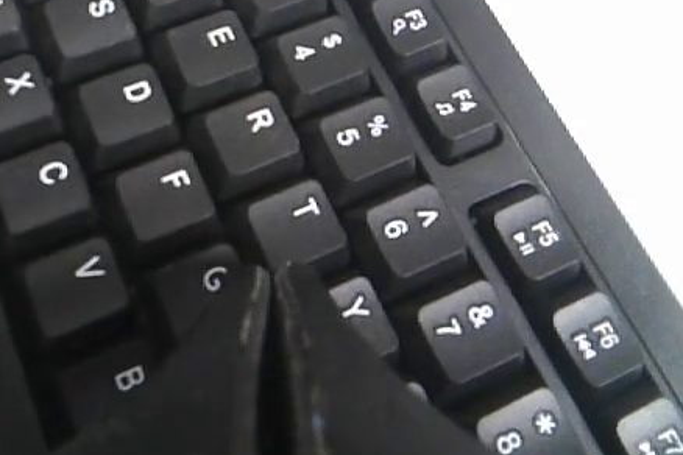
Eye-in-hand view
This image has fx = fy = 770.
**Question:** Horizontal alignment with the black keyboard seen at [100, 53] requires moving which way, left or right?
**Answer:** left

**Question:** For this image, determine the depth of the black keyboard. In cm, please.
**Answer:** 14.4

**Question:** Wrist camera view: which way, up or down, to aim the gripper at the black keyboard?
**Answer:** up

